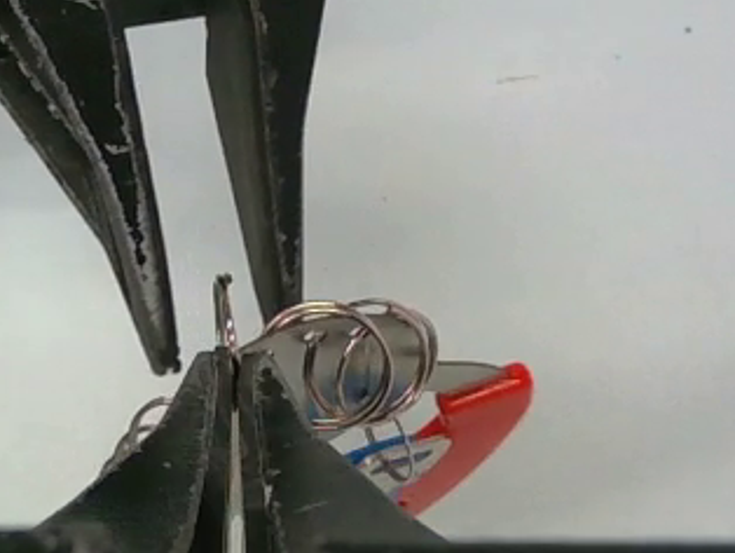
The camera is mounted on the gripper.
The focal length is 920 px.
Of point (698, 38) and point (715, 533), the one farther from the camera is point (698, 38).
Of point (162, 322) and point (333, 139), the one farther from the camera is point (333, 139).
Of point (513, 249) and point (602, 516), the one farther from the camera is point (513, 249).
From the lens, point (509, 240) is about 49.2 cm away.
